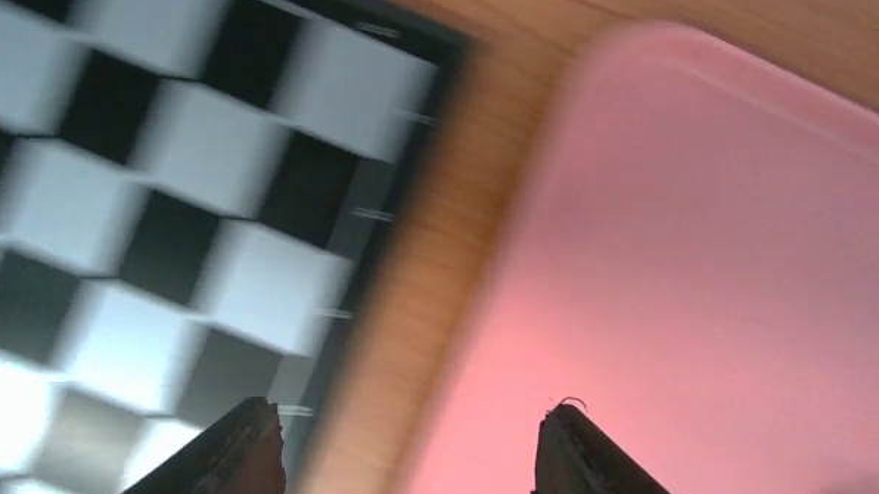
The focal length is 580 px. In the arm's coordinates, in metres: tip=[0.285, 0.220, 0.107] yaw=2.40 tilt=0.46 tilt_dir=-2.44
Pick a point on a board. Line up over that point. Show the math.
Board: at (157, 143)
Spot straight below the gripper: (397, 337)
Offset right in the image ≈ -0.072 m
Offset up in the image ≈ 0.059 m
Image right, in the arm's axes = (cos(yaw), sin(yaw)) = (cos(2.40), sin(2.40)) = (-0.737, 0.675)
Image up, in the arm's axes = (-sin(yaw), cos(yaw)) = (-0.675, -0.737)
Move = offset right × image right + offset up × image up = -0.072 × (-0.737, 0.675) + 0.059 × (-0.675, -0.737) = (0.013, -0.092) m
Goal = tip + move = (0.285, 0.220) + (0.013, -0.092) = (0.298, 0.128) m
Length of the move = √(0.013² + (-0.092)²) = 0.093 m
Lined up before moving (within 0.02 m)? 0.093 ≥ 0.02, so no
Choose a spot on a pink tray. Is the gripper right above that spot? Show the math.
Pink tray: at (702, 247)
Spot straight below the gripper: (397, 337)
Offset right in the image ≈ 0.104 m
Offset up in the image ≈ 0.030 m
Image right, in the arm's axes = (cos(yaw), sin(yaw)) = (cos(2.40), sin(2.40)) = (-0.737, 0.675)
Image up, in the arm's axes = (-sin(yaw), cos(yaw)) = (-0.675, -0.737)
Move = offset right × image right + offset up × image up = 0.104 × (-0.737, 0.675) + 0.030 × (-0.675, -0.737) = (-0.097, 0.048) m
Goal = tip + move = (0.285, 0.220) + (-0.097, 0.048) = (0.188, 0.268) m
Length of the move = √((-0.097)² + 0.048²) = 0.108 m
Lined up (within 0.02 m)? 0.108 ≥ 0.02, so no
